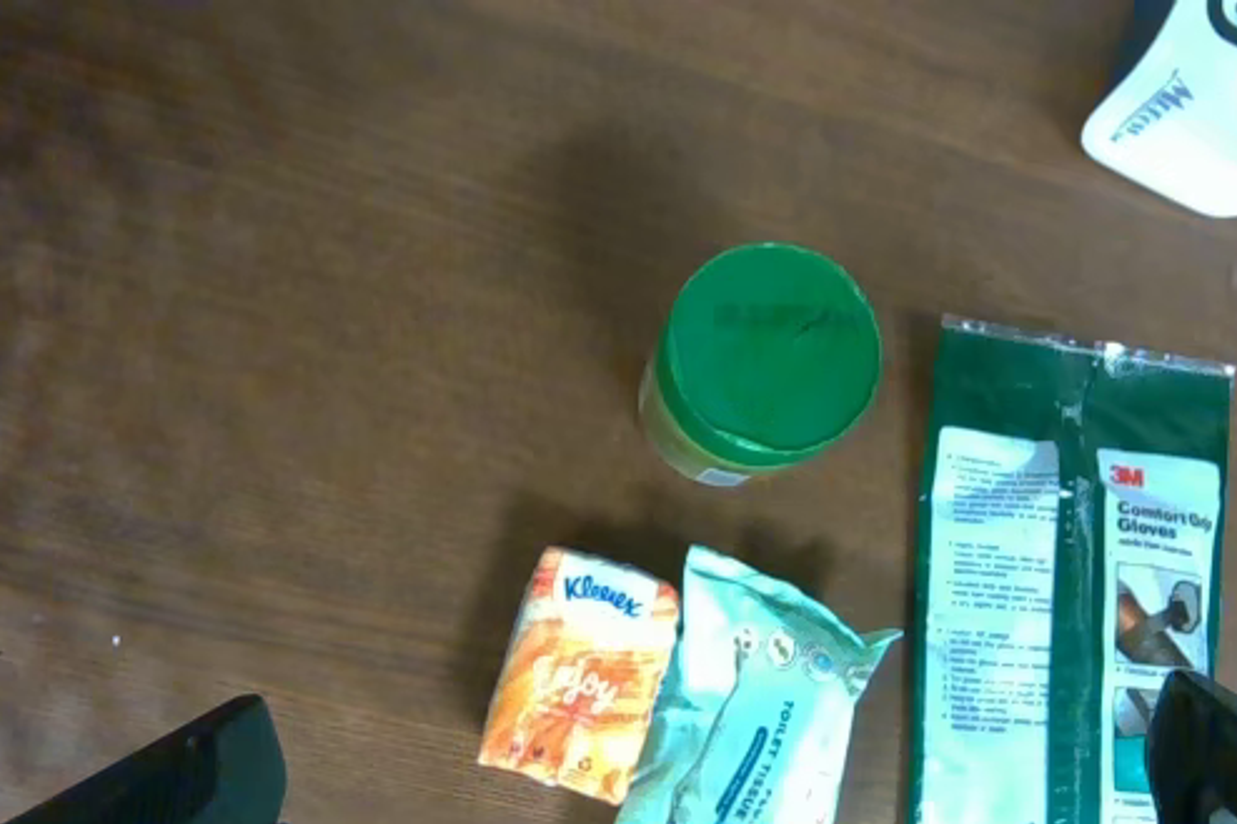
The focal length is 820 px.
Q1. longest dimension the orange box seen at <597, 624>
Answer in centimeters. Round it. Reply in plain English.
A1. From one end to the other, the orange box seen at <597, 624> is roughly 7 cm.

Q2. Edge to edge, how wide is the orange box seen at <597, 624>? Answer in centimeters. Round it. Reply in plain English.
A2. Edge to edge, the orange box seen at <597, 624> spans 5 cm.

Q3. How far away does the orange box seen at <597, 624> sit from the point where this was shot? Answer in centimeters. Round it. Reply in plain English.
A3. From the lens, the orange box seen at <597, 624> is about 28 cm away.

